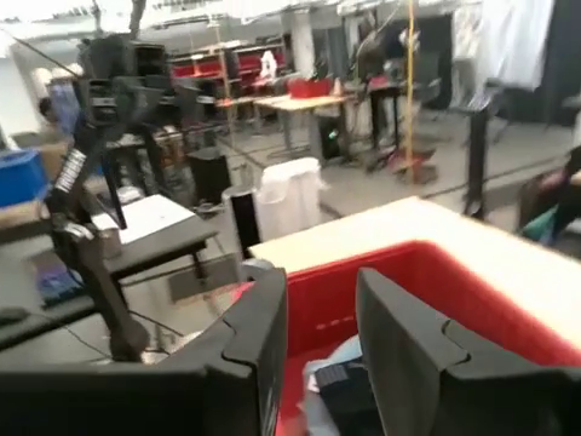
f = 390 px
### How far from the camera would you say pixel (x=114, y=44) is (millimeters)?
549

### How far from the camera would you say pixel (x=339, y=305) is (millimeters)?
820

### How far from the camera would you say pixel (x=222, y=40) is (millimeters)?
4784

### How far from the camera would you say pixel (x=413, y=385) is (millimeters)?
68

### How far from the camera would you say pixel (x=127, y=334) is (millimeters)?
766

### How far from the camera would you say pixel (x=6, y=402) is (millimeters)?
35

